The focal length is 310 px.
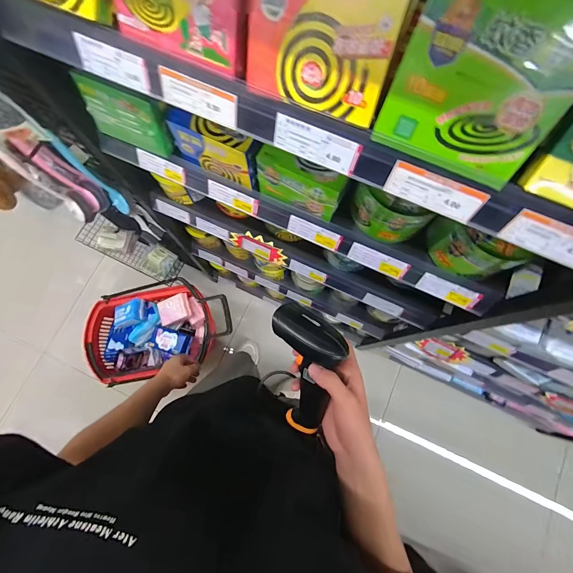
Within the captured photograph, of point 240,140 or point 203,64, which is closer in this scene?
point 203,64

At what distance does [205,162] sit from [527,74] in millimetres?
444

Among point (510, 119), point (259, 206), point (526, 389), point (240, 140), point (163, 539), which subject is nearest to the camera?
point (510, 119)

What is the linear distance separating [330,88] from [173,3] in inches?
6.92

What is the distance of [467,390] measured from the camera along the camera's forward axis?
1.396 meters

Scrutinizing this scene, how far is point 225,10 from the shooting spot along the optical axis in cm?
29.0

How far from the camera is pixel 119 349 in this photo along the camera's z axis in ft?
4.240

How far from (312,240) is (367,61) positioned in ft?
1.032

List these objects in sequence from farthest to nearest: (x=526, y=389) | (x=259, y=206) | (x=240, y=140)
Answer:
(x=526, y=389)
(x=259, y=206)
(x=240, y=140)

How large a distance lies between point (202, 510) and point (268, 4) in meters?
0.501

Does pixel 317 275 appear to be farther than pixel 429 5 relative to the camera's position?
Yes

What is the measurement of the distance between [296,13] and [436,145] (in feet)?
0.552

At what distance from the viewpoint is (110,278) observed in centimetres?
177.3

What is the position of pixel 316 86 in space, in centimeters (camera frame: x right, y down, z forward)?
(2.8, -19.1, 29.7)

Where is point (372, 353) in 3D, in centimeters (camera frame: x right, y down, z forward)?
(46.0, 36.0, 165.8)

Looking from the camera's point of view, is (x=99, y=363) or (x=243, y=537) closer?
(x=243, y=537)

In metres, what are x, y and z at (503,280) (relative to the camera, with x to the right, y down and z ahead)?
(0.371, -0.009, 0.530)

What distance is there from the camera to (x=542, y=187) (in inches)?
11.09

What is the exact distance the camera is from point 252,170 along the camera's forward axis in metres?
0.497

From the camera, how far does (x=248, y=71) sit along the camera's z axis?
1.020 ft

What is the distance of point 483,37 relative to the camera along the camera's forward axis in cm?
23.6

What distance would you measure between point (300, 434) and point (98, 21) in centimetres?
54.0

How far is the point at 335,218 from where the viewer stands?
21.74 inches
